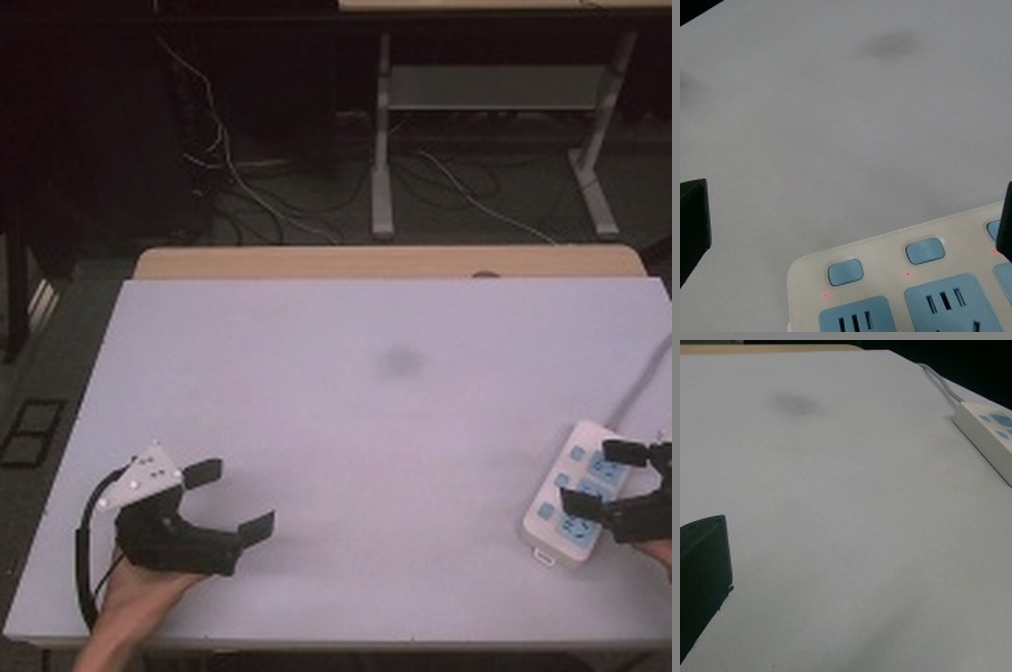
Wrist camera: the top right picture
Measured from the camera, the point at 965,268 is 146 mm away.
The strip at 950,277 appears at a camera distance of 144 mm.
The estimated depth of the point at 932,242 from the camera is 157 mm.
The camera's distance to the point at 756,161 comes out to 264 mm.
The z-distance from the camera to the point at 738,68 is 381 mm.
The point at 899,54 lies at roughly 317 mm from the camera.
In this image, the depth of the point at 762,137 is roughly 282 mm.
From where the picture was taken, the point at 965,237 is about 155 mm away.
